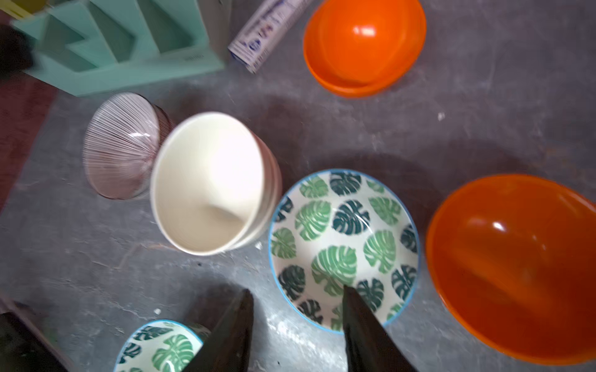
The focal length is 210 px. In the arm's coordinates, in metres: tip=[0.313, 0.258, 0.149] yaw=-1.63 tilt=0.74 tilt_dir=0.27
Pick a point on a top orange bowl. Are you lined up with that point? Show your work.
Top orange bowl: pixel (512, 236)
Where the gripper would land, going straight down: (329, 265)
Gap right in the image ≈ 0.155 m
Gap up in the image ≈ 0.028 m
Image right, in the arm's axes = (cos(yaw), sin(yaw)) = (cos(-1.63), sin(-1.63)) = (-0.059, -0.998)
Image up, in the arm's axes = (-sin(yaw), cos(yaw)) = (0.998, -0.059)
Move = gap right × image right + gap up × image up = 0.155 × (-0.059, -0.998) + 0.028 × (0.998, -0.059) = (0.019, -0.156) m
Target = tip + move = (0.313, 0.258) + (0.019, -0.156) = (0.332, 0.102) m
Length of the move = √(0.019² + (-0.156)²) = 0.157 m
Lined up (within 0.02 m)? 0.157 ≥ 0.02, so no
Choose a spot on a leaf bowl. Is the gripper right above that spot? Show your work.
Leaf bowl: pixel (344, 234)
Where the gripper would land, going straight down: (329, 265)
Gap right in the image ≈ 0.016 m
Gap up in the image ≈ 0.029 m
Image right, in the arm's axes = (cos(yaw), sin(yaw)) = (cos(-1.63), sin(-1.63)) = (-0.059, -0.998)
Image up, in the arm's axes = (-sin(yaw), cos(yaw)) = (0.998, -0.059)
Move = gap right × image right + gap up × image up = 0.016 × (-0.059, -0.998) + 0.029 × (0.998, -0.059) = (0.028, -0.018) m
Target = tip + move = (0.313, 0.258) + (0.028, -0.018) = (0.341, 0.240) m
Length of the move = √(0.028² + (-0.018)²) = 0.033 m
Lined up (within 0.02 m)? 0.033 ≥ 0.02, so no
